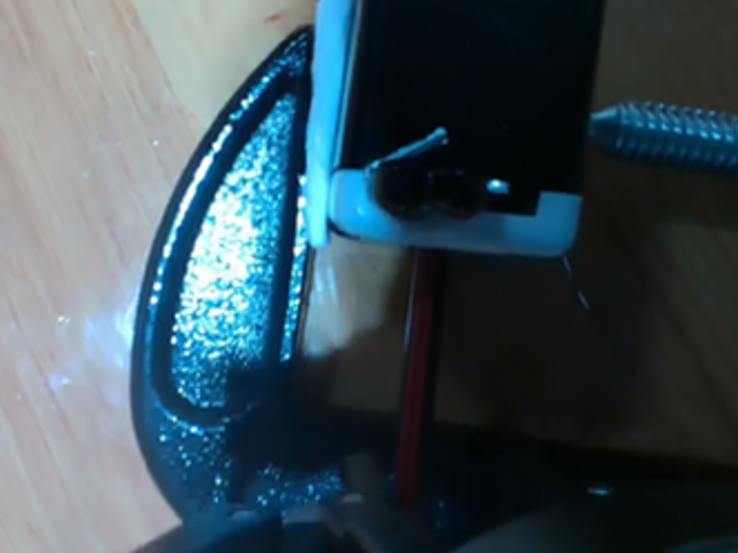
Q: Please tell me the depth of point (x=652, y=72) as seen from the camera. Use inches. A rough figure will do. Leave out the unit.
A: 11
Q: Camera distance of point (x=238, y=67) (inches)? A rough figure will do. Leave out the unit.
A: 10
Q: Is point (x=232, y=389) at less than 4 inches from the camera? True or false?
A: false
